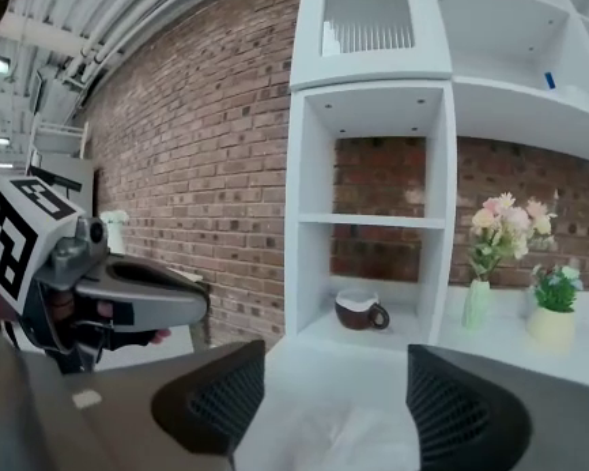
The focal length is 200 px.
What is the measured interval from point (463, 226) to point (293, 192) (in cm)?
51.5

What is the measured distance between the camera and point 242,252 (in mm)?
832

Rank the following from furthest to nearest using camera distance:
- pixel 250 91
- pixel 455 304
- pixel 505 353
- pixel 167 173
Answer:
pixel 167 173 → pixel 250 91 → pixel 455 304 → pixel 505 353

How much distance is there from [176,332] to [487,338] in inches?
41.69

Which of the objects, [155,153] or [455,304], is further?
[155,153]

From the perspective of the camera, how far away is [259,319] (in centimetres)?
82.7

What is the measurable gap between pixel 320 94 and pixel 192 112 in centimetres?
87.7

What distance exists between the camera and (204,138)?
0.892 meters

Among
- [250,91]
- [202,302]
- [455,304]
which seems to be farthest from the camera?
[250,91]

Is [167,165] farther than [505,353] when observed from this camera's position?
Yes

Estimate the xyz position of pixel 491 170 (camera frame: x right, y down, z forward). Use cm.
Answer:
(58.0, -20.9, 43.2)

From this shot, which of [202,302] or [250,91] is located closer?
[202,302]

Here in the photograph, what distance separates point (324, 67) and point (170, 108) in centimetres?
109.1

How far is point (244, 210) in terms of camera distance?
81.4cm

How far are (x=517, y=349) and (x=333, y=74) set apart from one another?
660 millimetres

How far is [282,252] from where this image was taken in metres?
0.754

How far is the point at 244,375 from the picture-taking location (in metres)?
0.075

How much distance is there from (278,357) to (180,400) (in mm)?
340

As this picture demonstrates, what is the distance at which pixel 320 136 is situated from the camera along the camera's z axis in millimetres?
450

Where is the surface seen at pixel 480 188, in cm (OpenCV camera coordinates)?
(54.7, -15.2, 45.3)

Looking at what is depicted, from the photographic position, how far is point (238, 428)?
2.55 inches

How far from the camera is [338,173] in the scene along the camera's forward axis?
647 millimetres

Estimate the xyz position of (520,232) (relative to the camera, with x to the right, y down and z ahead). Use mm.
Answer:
(410, -12, 240)
